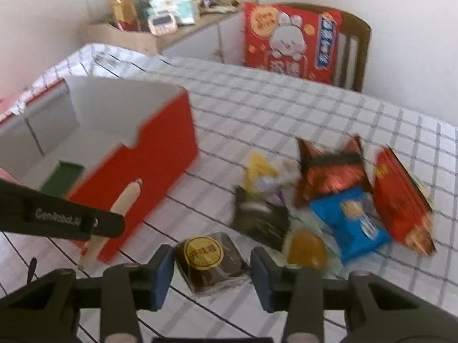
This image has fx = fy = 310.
If a gripper carried one of them right in front of its camera, which would leave more of the scene visible, the small dark packet seen at 264,221 or the yellow label seen at 204,252?
a. the yellow label
b. the small dark packet

a

If the small dark packet seen at 264,221 and the yellow label seen at 204,252 were towed in a line straight toward the camera, would the yellow label seen at 204,252 be in front?
a. no
b. yes

b

Considering only the small dark packet seen at 264,221 and the yellow label seen at 204,252, is the small dark packet seen at 264,221 in the background or the foreground?
a. the background
b. the foreground

a

Would you advise leaving a smaller empty area for the small dark packet seen at 264,221 than for the yellow label seen at 204,252 on a desk?
a. yes
b. no

b

